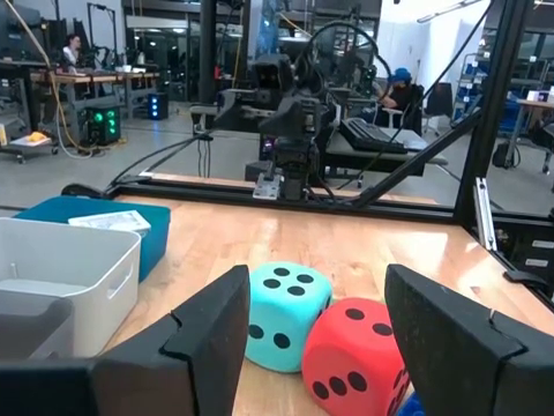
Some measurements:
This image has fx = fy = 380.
Seen from the wrist camera, the red die is offset from the fingertips by 2 inches to the right.
Along the tool axis, the red die sits beyond the tool tip by 5 inches.
In the end effector frame, the vertical misalignment between the approach axis and the red die is 6 inches down.
